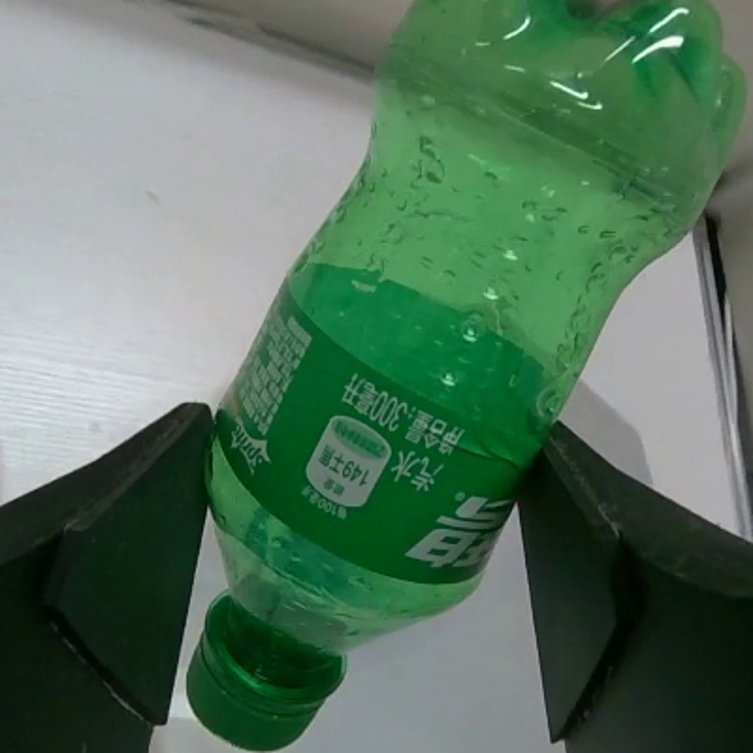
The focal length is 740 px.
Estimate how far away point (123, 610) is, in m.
0.10
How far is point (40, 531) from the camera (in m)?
0.08
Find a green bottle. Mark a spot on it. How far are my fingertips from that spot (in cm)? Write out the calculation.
Where the fingertips would meet: at (363, 423), depth ≈ 14.9 cm
Green bottle: at (428, 388), depth ≈ 11.5 cm
Ahead = object depth - fingertip depth = 11.5 - 14.9 = -3.4 cm
Right of the fingertips ≈ 1.1 cm
Down from the fingertips ≈ -0.9 cm
Distance = √(ahead² + right² + down²) = √((-3.4)² + 1.1² + (-0.9)²) = 3.7 cm
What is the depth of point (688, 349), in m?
0.80
